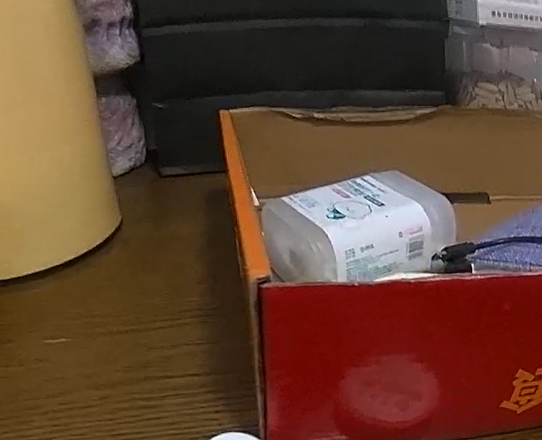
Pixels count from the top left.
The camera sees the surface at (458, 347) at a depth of 6.4 inches.
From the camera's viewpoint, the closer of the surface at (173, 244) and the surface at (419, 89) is the surface at (173, 244).
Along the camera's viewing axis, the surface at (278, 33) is 17.2 inches out.
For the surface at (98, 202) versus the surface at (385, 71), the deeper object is the surface at (385, 71).
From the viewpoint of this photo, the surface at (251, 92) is 17.8 inches away.
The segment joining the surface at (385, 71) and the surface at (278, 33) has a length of 3.7 inches.
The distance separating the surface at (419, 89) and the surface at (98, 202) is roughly 11.3 inches.
